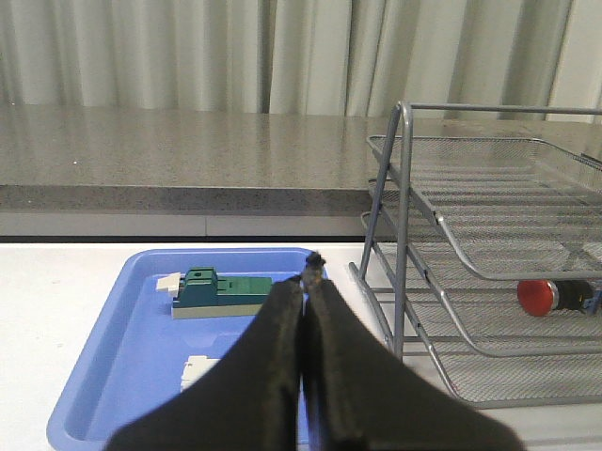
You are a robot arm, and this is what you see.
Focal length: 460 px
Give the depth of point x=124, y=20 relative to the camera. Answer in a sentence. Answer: I'd say 113.6 centimeters.
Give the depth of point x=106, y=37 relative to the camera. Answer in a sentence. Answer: I'd say 115.5 centimeters.
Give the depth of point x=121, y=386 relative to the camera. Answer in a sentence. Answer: I'd say 44.3 centimeters.
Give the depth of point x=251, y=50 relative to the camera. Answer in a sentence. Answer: I'd say 116.3 centimeters.
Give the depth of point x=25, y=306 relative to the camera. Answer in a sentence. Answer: I'd say 56.0 centimeters.
